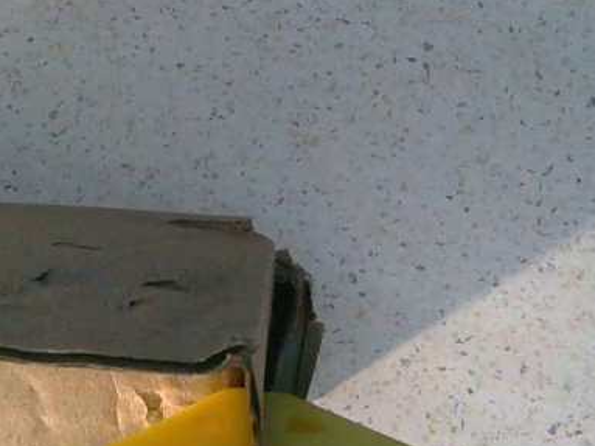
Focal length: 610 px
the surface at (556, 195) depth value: 26 cm.
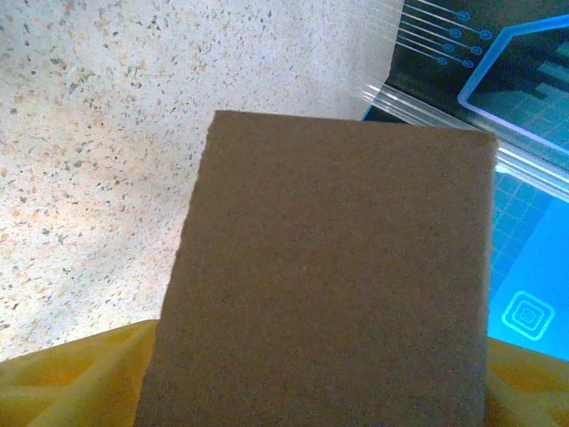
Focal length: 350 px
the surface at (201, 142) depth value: 23 cm.
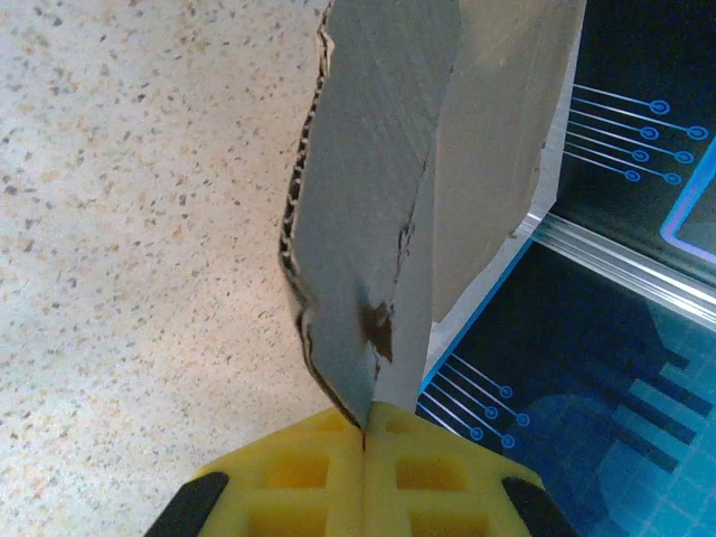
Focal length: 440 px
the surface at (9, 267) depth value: 15 cm.
